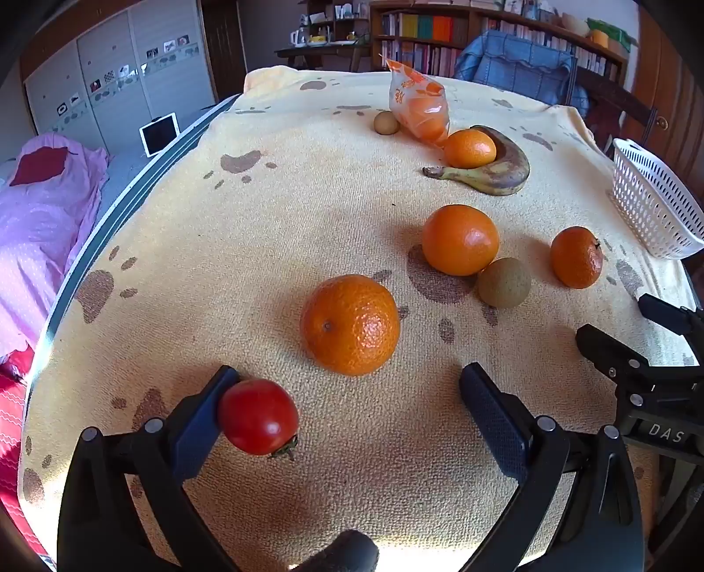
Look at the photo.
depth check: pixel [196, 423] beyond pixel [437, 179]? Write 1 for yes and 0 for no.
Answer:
0
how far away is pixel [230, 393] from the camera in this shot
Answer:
~9 cm
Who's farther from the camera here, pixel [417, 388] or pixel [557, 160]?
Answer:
Pixel [557, 160]
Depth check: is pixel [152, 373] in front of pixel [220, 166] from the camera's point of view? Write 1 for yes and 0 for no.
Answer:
1
